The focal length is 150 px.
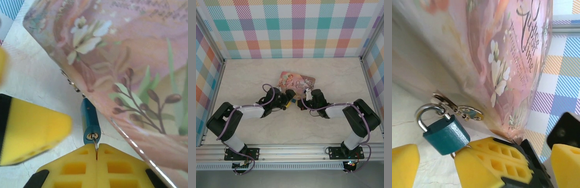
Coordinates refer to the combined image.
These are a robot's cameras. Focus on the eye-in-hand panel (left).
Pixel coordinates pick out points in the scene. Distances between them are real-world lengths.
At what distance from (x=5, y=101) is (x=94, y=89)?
0.105 metres

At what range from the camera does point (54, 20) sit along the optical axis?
123 mm

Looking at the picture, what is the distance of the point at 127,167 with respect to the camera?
0.070 meters

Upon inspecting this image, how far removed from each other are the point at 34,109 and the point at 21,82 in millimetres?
222

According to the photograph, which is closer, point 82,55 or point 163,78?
point 163,78

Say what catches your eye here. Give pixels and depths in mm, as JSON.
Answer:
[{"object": "key", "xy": [96, 145], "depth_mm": 86}]

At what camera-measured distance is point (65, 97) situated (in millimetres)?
219

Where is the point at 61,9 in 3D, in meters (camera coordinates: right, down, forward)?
(-0.025, -0.066, 0.120)

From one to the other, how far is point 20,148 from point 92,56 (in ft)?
0.308

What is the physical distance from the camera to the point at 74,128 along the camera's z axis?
190 millimetres

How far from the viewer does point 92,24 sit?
8.8 cm

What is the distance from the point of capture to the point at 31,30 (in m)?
0.149

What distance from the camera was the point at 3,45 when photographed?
51.4 cm

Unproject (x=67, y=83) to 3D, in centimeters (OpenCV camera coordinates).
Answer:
(-4.0, -1.5, 22.8)

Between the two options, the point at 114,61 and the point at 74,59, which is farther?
the point at 74,59

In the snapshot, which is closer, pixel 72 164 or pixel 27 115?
pixel 72 164

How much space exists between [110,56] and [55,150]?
0.539ft

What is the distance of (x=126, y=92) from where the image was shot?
60 mm
